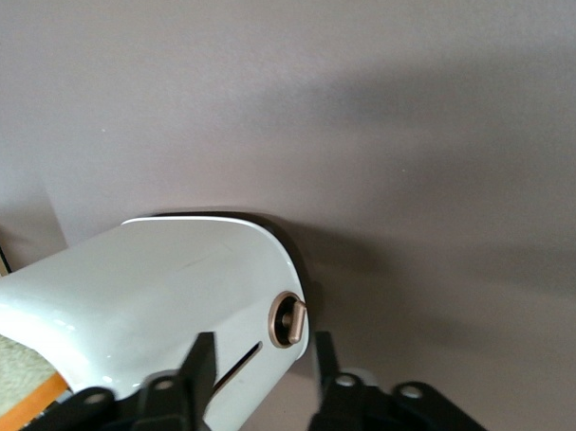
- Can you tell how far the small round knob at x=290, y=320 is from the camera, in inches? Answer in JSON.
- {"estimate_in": 10.1}
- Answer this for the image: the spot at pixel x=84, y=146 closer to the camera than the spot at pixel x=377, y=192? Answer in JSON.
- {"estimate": false}
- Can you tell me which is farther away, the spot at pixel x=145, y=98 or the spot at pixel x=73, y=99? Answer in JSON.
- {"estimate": "spot at pixel x=73, y=99"}
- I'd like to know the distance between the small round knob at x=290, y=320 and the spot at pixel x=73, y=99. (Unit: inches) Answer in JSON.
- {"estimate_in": 12.7}
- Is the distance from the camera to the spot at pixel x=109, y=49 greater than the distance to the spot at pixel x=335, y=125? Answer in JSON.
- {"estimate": true}
